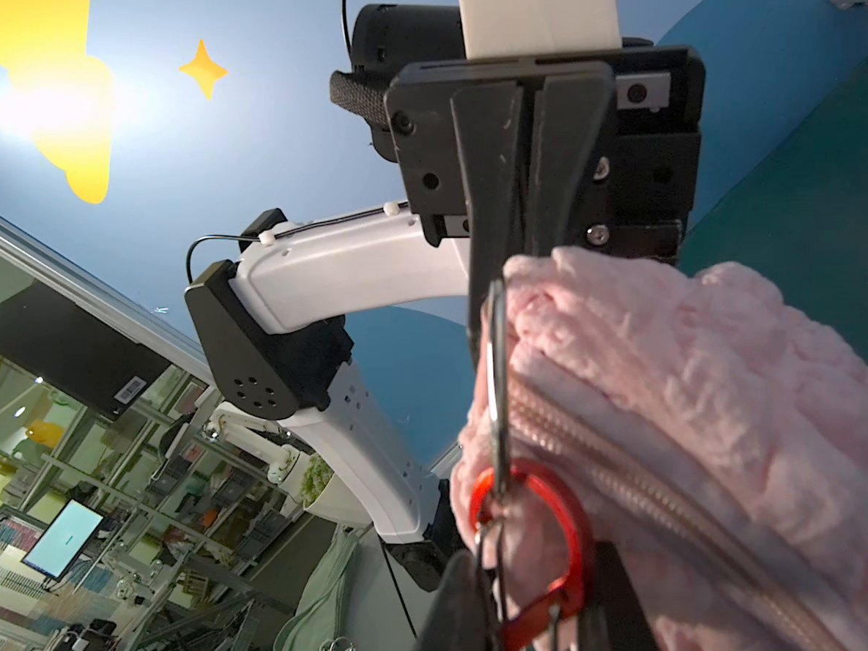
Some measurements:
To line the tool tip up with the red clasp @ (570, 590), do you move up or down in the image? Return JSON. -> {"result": "up"}
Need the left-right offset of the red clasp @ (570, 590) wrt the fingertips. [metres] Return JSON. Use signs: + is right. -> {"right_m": 0.009}
